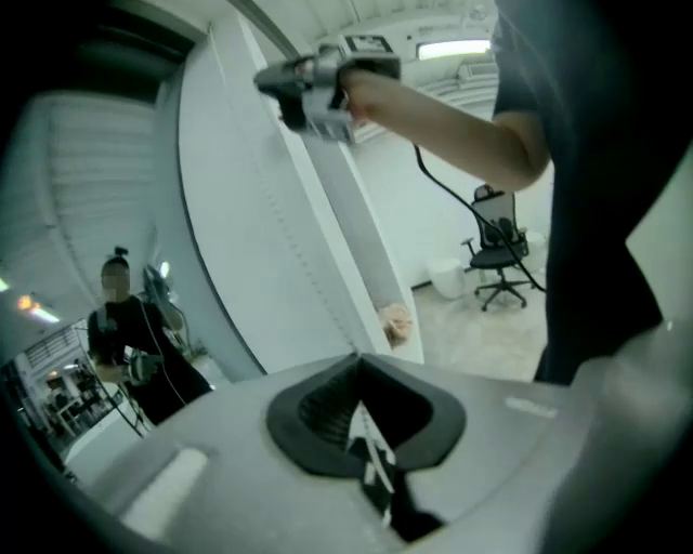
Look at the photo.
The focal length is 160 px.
Where in the image can you see the office chair?
Answer: <497, 254>
